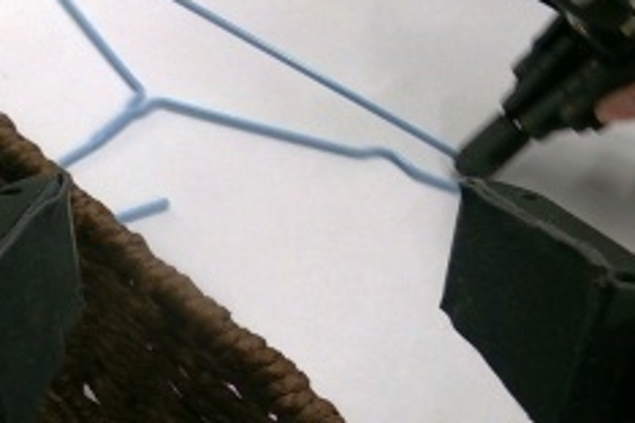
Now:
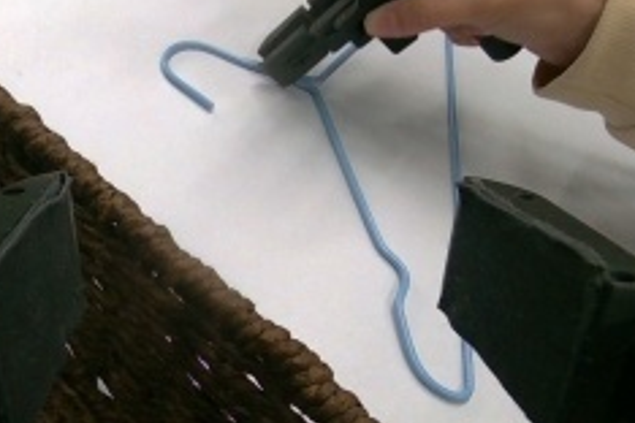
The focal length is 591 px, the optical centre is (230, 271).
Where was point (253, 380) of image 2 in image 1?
[232, 388]
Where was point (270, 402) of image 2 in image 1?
[248, 410]
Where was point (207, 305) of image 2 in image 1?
[183, 313]
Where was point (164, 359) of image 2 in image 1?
[145, 366]
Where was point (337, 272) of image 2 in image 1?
[327, 272]
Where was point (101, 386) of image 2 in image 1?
[88, 392]
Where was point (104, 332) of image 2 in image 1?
[86, 339]
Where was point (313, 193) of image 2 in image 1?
[302, 193]
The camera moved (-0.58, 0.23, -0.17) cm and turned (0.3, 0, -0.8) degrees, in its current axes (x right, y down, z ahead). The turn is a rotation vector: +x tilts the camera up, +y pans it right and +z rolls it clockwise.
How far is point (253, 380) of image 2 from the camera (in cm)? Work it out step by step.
Match in image 1: (232, 388)
Lens distortion: small
Corrected for the turn = (232, 388) rotated by (-0.3, 0, 0.8) degrees = (230, 391)
Disparity in x = 230 - 253 = -23 px
Pixels from centre = 230 - 230 = 0 px
Depth = (focal length * move right - pixels from centre * move ahead) / disparity = (591 * (-0.58) - 0 * (-0.17)) / (-23) = (-342.78 - 0) / (-23) = -342.78 / (-23) = 14.9 cm
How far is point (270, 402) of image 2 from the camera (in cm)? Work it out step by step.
Match in image 1: (248, 410)
Lens distortion: small
Corrected for the turn = (248, 410) rotated by (-0.3, 0, 0.8) degrees = (246, 414)
Disparity in x = 246 - 270 = -24 px
Pixels from centre = 246 - 230 = 16 px
Depth = (focal length * move right - pixels from centre * move ahead) / disparity = (591 * (-0.58) - 16 * (-0.17)) / (-24) = (-342.78 - (-2.72)) / (-24) = -340.06 / (-24) = 14.2 cm
